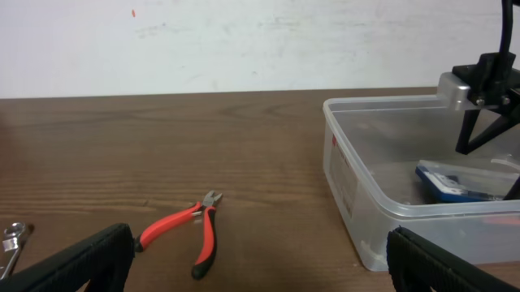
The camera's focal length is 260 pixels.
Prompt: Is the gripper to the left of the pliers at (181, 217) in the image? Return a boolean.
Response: false

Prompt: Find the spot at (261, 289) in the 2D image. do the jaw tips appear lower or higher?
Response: higher

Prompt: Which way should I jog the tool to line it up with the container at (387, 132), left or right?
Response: right

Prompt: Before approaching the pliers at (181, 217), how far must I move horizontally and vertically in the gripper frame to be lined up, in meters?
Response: left by 0.089 m, then down by 0.128 m

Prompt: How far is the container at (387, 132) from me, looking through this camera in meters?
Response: about 0.358 m

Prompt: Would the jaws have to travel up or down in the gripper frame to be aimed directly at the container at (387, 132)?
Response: down

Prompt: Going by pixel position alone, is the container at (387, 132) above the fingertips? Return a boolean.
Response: true

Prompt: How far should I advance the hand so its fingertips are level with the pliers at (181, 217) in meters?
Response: about 0.157 m

